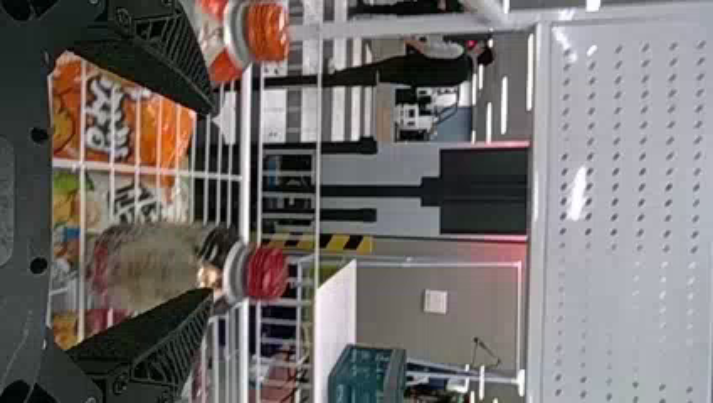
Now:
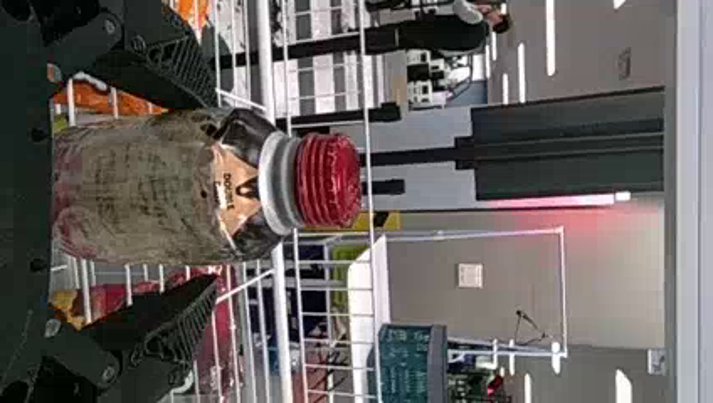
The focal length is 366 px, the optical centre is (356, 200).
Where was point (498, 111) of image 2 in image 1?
[464, 155]
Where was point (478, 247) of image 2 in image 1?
[444, 275]
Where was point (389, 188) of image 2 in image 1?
[362, 216]
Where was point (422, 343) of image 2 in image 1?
[382, 364]
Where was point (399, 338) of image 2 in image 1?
[361, 358]
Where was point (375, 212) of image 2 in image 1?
[349, 235]
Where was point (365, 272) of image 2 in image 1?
[332, 297]
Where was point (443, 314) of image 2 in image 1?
[408, 337]
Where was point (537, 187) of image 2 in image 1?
[494, 226]
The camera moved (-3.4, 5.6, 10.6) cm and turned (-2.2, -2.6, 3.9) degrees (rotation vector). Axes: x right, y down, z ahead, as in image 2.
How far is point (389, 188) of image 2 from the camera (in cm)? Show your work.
In image 1: (362, 216)
Lens distortion: small
Without the rotation = (362, 216) rotated by (2.2, 2.6, -3.9) degrees = (379, 201)
Disparity in y = 201 − 188 = 13 px
Pixels from centre = 201 − 200 = 1 px
Depth = (focal length × move down − pixels from centre × move ahead) / disparity = (366 × 5.6 − 1 × 10.6) / 13 = (2049.6 − 10.6) / 13 = 2039 / 13 = 156.8 cm
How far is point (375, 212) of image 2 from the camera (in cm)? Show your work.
In image 1: (349, 235)
Lens distortion: small
Without the rotation = (349, 235) rotated by (2.2, 2.6, -3.9) degrees = (368, 221)
Disparity in y = 221 − 212 = 9 px, too small to triangulate
Depth ≈ 208.9 cm
